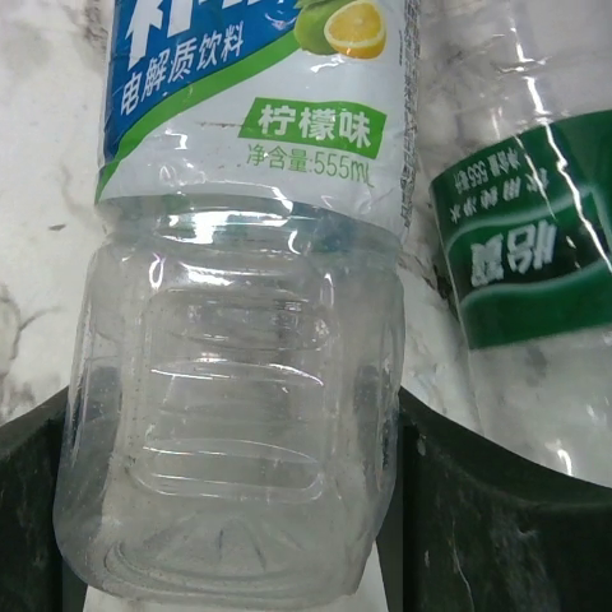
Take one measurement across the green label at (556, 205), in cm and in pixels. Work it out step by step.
Actual size ≈ 5.4 cm
Endpoints: (538, 127), (586, 327)
Size in pixels = √((586 - 538)² + (327 - 127)²) = 206 px
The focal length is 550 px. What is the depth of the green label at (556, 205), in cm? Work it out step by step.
Depth = focal length × actual size / size in pixels = 550 × 5.4 / 206 = 14.4 cm
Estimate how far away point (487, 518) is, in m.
0.063
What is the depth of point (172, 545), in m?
0.085
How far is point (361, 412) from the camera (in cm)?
9.3
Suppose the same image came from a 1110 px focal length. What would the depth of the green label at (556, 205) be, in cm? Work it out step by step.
Depth = focal length × actual size / size in pixels = 1110 × 5.4 / 206 = 29.1 cm
